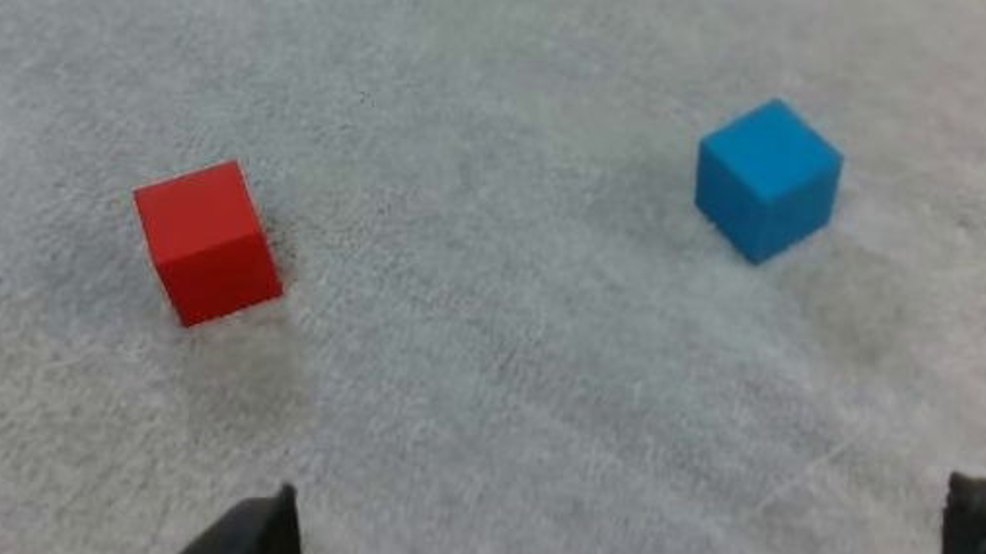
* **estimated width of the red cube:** 40 mm.
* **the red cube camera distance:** 432 mm.
